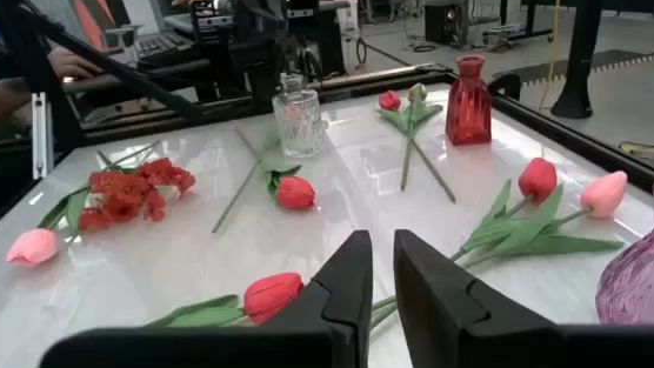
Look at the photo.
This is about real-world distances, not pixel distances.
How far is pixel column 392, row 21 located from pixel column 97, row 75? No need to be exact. Somewhere around 5.6 m.
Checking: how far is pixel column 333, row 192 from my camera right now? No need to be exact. Its depth is about 0.4 m.
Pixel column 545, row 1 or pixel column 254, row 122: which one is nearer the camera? Pixel column 254, row 122 is nearer.
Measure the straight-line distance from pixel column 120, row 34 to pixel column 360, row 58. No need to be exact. roughly 2.6 m
